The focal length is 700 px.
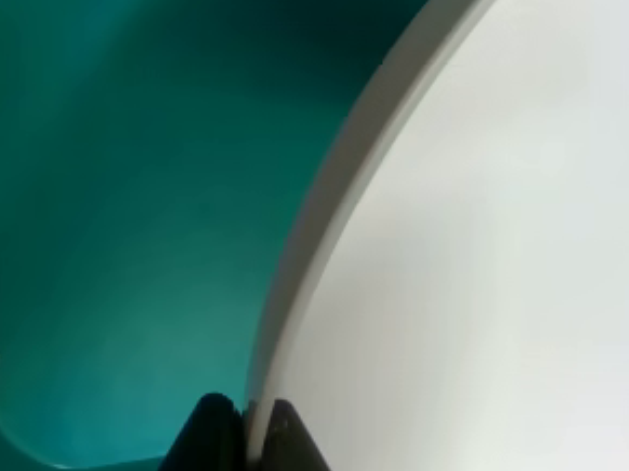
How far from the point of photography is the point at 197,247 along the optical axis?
0.831 ft

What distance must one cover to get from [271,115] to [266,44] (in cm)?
2.5

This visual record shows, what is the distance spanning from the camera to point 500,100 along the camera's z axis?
0.091 m

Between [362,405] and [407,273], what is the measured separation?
21 millimetres

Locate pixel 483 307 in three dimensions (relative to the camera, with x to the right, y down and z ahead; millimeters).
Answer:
(25, 11, 109)

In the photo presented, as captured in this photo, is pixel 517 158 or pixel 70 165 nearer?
pixel 517 158

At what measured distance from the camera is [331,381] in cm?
9.7

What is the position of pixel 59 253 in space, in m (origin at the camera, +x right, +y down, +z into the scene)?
(-0.090, 0.006, 0.240)

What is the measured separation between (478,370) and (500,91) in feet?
0.152

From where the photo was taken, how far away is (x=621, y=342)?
0.431ft

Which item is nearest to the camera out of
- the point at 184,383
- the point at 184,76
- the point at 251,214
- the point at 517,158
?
the point at 517,158

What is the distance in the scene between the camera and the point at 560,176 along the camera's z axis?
10.4 cm

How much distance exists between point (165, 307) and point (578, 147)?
0.186 meters

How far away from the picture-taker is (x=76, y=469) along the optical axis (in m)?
0.278

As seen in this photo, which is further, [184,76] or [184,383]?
[184,383]

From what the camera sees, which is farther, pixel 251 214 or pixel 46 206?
pixel 251 214

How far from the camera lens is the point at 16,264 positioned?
9.36 inches

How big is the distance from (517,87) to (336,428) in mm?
52

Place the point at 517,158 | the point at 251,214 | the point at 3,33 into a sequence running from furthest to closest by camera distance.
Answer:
the point at 251,214 → the point at 3,33 → the point at 517,158

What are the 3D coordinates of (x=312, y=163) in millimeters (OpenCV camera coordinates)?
(-1, -26, 251)

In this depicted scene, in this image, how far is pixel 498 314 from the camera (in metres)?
0.111

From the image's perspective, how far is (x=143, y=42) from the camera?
21.9 centimetres
